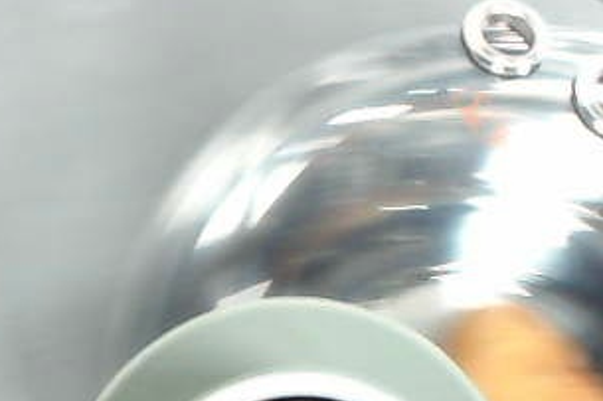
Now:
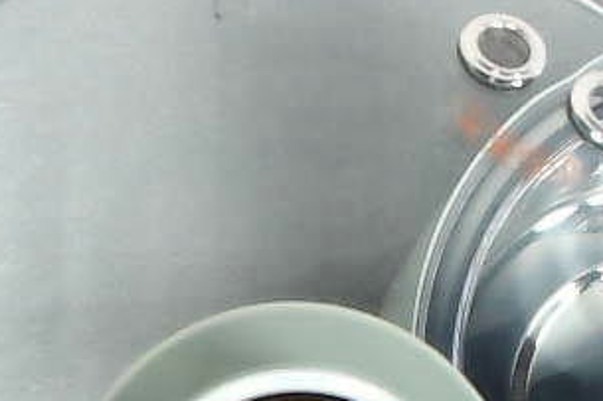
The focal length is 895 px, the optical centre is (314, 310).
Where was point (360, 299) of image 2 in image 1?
hidden
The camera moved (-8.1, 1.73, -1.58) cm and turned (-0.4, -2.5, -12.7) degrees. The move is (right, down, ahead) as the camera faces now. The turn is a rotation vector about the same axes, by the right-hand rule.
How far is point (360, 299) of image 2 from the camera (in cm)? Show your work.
Match in image 1: hidden, so can't triangulate
Depth ≈ 42.8 cm
